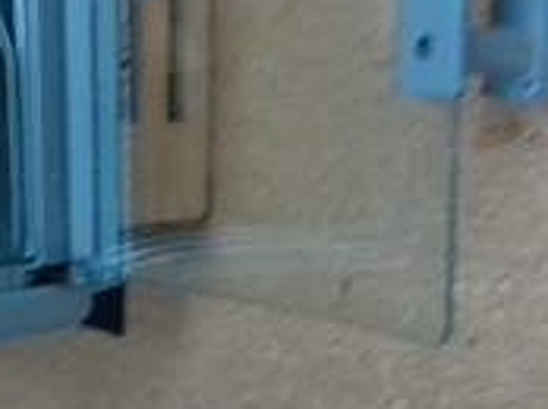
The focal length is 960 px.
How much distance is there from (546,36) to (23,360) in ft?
1.255

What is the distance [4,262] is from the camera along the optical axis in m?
0.381

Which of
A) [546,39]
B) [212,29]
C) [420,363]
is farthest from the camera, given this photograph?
[212,29]

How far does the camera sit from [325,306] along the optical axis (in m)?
0.391

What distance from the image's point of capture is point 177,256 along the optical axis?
454 millimetres

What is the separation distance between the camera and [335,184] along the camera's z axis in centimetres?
38.3

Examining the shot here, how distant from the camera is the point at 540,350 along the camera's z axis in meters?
0.325

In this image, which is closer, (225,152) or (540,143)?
(540,143)

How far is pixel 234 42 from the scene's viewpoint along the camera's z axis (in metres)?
0.418

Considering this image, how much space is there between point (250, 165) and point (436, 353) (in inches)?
4.65

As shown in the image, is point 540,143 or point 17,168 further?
point 17,168

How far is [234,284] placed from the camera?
42.7cm

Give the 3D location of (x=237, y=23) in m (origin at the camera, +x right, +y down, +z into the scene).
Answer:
(-0.016, -0.078, 0.416)

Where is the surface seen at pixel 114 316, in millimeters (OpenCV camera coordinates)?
(-82, 58, 498)

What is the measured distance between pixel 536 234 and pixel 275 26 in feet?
0.472

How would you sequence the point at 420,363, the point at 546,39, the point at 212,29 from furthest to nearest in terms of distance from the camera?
the point at 212,29 > the point at 420,363 > the point at 546,39

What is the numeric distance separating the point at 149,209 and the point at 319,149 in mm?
80

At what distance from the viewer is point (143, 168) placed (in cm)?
41.0

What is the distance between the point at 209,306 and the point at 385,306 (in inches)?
4.11

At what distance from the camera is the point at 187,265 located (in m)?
0.449

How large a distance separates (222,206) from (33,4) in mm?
118

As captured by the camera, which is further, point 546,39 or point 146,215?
point 146,215

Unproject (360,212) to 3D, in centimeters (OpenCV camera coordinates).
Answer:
(3.4, 0.3, 37.5)
